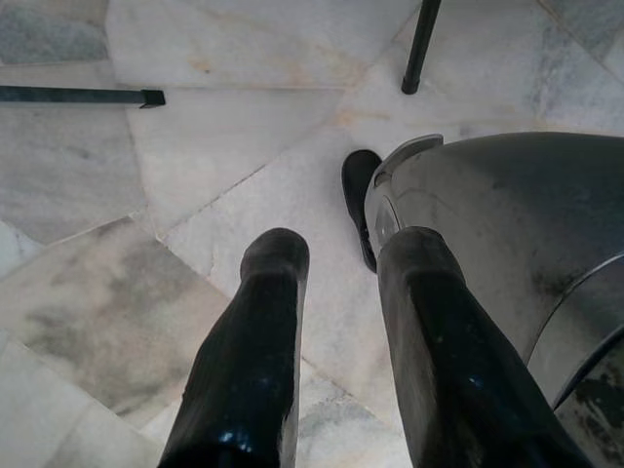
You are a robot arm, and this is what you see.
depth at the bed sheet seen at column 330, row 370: not visible
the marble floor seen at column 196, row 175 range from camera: 0.577 metres
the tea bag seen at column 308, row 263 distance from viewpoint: not found
